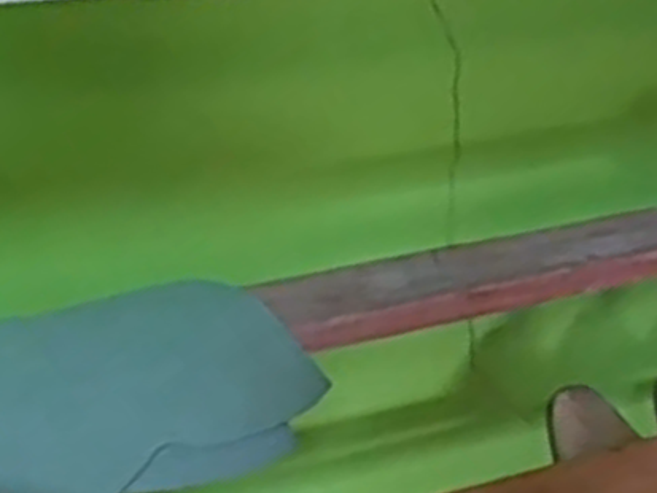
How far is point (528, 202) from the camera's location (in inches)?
34.00

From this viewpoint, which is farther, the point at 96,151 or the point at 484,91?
the point at 484,91

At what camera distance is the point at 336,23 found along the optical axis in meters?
0.715

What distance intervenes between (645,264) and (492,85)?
0.532 m

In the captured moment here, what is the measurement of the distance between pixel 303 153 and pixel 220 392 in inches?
10.12

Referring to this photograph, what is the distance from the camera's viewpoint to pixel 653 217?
69.7 centimetres

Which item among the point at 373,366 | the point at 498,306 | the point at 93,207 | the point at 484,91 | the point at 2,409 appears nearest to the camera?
the point at 2,409

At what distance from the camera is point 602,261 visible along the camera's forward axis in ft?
2.185

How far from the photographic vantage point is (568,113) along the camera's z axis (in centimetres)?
121.4

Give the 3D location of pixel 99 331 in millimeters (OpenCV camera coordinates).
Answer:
(-104, 39, 561)

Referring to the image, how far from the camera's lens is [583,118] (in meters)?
1.197

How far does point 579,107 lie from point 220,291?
694 millimetres

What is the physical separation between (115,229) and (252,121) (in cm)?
10.4

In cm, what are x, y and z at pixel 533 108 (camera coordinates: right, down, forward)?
(20.0, -13.4, 122.1)

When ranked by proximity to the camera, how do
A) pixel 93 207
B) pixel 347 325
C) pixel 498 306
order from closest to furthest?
pixel 347 325, pixel 498 306, pixel 93 207

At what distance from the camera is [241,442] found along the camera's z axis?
54.2 centimetres

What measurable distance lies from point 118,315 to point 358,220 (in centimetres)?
27.8

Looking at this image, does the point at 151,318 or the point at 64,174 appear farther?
the point at 64,174

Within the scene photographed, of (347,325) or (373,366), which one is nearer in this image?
(347,325)

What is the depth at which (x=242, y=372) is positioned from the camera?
554 millimetres

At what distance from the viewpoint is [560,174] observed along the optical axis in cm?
85.8

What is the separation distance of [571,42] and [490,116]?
0.608ft

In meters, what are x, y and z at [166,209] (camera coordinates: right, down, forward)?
(-0.098, -0.022, 0.750)
